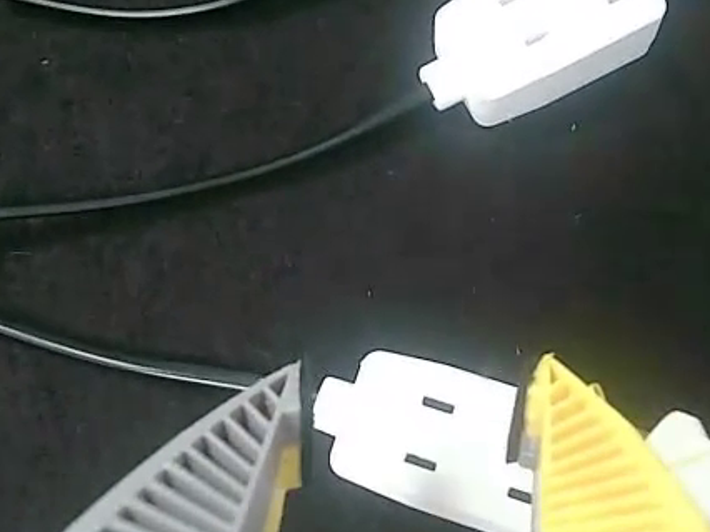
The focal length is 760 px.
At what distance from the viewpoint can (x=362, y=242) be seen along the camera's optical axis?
7.19 inches

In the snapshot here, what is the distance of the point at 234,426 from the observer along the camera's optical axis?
10.2 cm

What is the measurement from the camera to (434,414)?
153mm

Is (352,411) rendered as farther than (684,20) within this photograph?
No

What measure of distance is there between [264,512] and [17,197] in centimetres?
12.6

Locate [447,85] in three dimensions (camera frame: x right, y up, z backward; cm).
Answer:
(2.2, 4.3, -18.3)

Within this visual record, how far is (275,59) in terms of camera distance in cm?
19.7

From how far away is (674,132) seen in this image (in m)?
0.187

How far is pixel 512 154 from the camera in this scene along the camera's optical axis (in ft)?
0.614

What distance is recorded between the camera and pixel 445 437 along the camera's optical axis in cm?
15.1

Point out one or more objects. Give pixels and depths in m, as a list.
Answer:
- socket (410, 446): 0.151 m

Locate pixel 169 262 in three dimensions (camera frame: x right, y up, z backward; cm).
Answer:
(-4.4, 0.1, -18.3)

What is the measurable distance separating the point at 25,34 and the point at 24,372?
8.8cm

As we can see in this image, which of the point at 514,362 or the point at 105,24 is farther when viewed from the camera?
the point at 105,24

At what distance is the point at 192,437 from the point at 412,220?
9.7 cm

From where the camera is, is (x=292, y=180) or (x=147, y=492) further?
(x=292, y=180)

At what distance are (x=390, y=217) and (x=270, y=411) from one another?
0.084m

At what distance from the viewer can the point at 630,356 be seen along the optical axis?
17.3 cm
